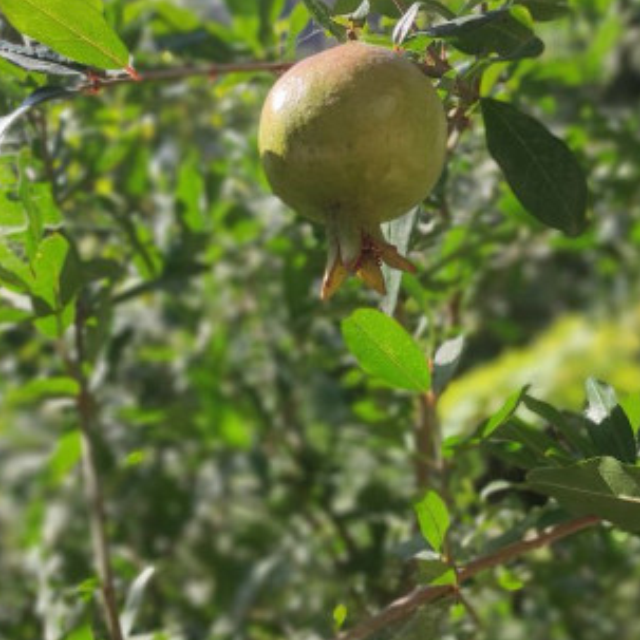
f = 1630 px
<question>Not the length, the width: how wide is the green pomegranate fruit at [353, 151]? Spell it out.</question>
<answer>five centimetres</answer>
